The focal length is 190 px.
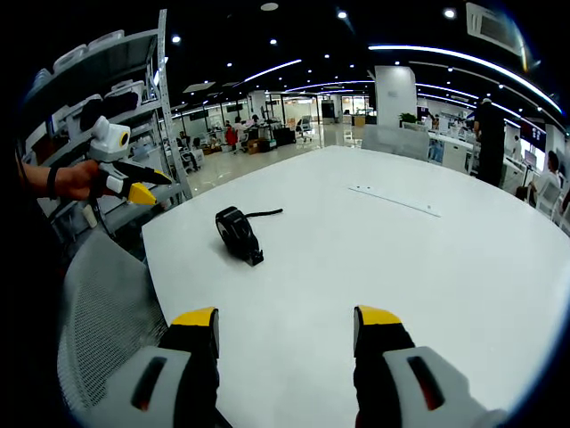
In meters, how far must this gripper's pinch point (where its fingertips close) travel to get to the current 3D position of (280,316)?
0.133

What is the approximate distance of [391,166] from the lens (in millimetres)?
731

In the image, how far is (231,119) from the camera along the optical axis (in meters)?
5.515

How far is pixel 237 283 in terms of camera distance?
0.971 feet

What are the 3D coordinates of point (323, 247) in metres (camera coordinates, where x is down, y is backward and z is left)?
(0.051, -0.350, -0.067)

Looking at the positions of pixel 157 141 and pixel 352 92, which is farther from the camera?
pixel 352 92

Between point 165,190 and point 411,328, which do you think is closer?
point 411,328

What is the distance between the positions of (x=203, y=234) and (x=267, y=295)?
25.5cm

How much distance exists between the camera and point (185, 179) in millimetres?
1003

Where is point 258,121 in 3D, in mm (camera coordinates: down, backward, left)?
(-2946, -5058, 885)

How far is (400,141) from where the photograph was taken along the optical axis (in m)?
0.914

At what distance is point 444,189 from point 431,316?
0.551 metres

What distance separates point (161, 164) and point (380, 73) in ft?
20.030

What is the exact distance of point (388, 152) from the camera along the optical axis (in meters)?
0.971

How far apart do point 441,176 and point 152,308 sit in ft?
3.501

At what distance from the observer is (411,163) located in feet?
2.500

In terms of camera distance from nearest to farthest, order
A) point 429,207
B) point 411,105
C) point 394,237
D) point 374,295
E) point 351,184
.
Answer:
1. point 374,295
2. point 394,237
3. point 429,207
4. point 351,184
5. point 411,105

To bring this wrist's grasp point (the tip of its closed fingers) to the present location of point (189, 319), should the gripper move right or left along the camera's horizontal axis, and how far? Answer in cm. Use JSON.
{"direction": "left", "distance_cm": 5.8}

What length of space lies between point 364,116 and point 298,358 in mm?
6433

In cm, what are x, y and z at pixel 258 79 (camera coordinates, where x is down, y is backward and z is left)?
(-452.5, -480.5, 95.4)

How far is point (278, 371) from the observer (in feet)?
0.553

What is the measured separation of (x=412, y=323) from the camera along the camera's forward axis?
0.188 m

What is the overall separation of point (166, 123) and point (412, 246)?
1.192m

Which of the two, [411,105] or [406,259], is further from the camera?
[411,105]

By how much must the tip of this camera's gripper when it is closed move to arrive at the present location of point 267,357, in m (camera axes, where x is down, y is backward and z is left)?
(0.106, -0.060, 0.029)

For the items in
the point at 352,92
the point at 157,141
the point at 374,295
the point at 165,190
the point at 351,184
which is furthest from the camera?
the point at 352,92

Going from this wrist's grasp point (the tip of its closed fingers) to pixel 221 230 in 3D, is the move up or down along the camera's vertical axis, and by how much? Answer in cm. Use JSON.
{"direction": "up", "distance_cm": 4.2}
